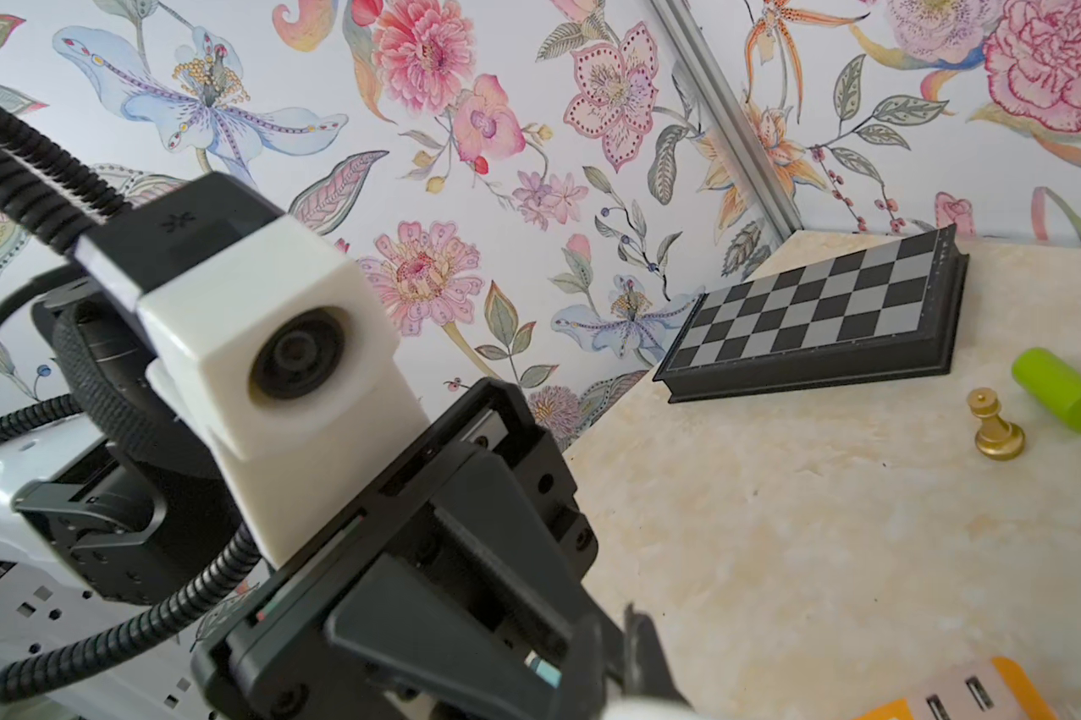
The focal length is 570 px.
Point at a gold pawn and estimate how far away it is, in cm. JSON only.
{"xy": [999, 440], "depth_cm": 38.7}
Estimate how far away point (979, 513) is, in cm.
37.3
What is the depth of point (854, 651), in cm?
35.8
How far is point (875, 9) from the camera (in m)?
0.535
